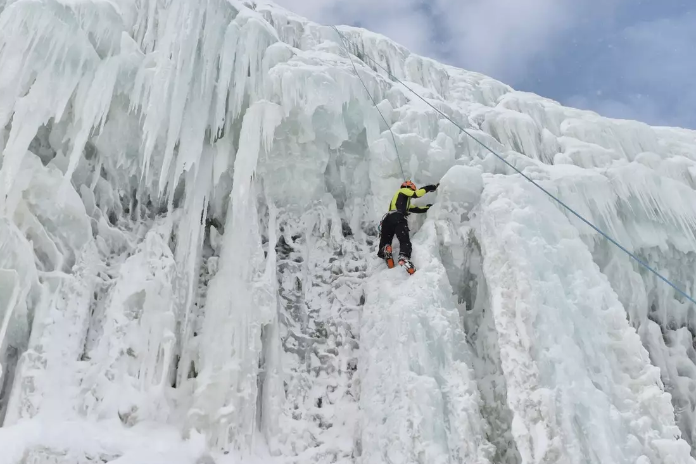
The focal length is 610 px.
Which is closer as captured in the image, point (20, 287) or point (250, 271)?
point (20, 287)

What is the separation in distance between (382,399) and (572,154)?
4588mm

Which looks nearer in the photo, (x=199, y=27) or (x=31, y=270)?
(x=31, y=270)

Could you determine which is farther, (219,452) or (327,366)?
(327,366)

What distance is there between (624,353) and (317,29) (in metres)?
6.23

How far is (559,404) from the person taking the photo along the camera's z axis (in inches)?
224

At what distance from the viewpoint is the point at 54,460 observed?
532 cm

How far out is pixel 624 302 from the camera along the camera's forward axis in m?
7.82

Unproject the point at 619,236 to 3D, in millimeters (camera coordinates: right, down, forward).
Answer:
(3557, 56, 7853)

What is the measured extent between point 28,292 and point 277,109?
3.28m

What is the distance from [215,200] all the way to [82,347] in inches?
92.6

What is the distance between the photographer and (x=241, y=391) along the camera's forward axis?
20.4 feet

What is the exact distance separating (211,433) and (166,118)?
352cm

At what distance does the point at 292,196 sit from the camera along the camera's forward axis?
8.11 metres

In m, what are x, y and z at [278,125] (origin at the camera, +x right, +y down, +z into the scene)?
(-0.86, -1.32, 7.53)

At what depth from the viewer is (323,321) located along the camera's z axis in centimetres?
750

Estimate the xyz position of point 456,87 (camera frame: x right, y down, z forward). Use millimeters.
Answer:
(1810, -2406, 9899)

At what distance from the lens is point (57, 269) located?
6.25 metres

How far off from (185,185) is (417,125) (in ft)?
10.1

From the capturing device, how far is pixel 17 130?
6.23 meters

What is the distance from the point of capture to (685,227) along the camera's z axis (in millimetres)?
7886
